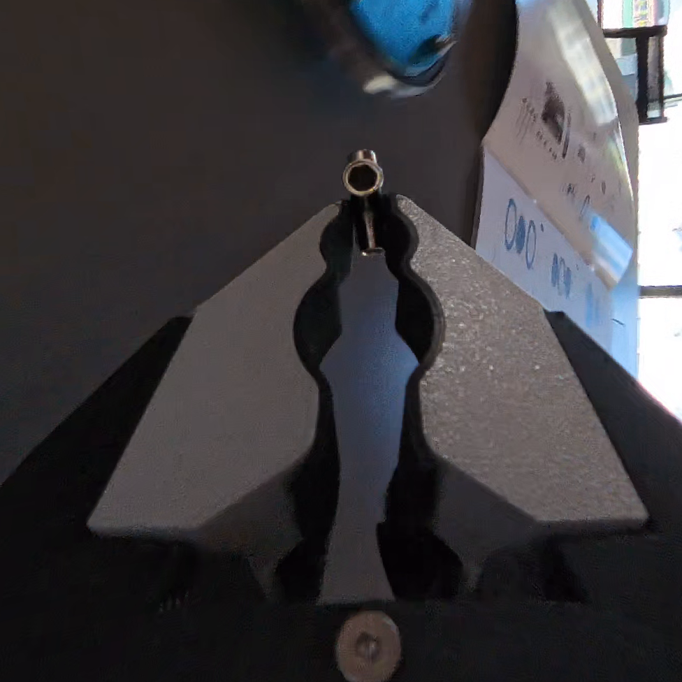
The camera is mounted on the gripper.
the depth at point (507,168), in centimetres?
Around 31.1 cm.

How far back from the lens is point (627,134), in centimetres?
Around 57.0 cm.

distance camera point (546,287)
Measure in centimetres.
Around 36.1 cm.

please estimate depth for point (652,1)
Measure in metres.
Around 3.328 m.

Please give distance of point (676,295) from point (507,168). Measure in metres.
Around 3.430 m.

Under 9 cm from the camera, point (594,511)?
Yes.

